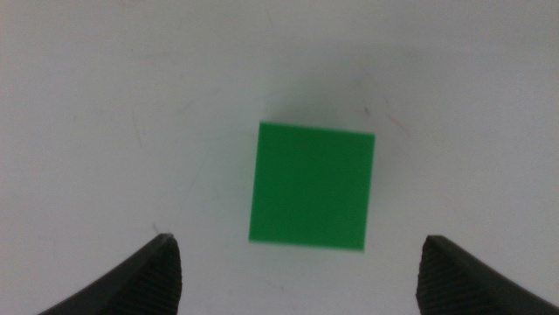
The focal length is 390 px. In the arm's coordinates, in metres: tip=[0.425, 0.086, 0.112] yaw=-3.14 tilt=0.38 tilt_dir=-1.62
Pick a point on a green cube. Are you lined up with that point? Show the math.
Green cube: at (312, 185)
Going straight down, the gripper lands at: (293, 233)
Error right in the image ≈ 0.008 m
Error up in the image ≈ 0.020 m
Image right, in the arm's axes = (cos(yaw), sin(yaw)) = (cos(-3.14), sin(-3.14)) = (-1.000, -0.002)
Image up, in the arm's axes = (-sin(yaw), cos(yaw)) = (0.002, -1.000)
Move = error right · image right + error up · image up = 0.008 · (-1.000, -0.002) + 0.020 · (0.002, -1.000) = (-0.008, -0.020) m
Goal = tip + move = (0.425, 0.086) + (-0.008, -0.020) = (0.417, 0.066) m
Length of the move = √((-0.008)² + (-0.020)²) = 0.022 m
Lined up (within 0.02 m)? 0.022 ≥ 0.02, so no
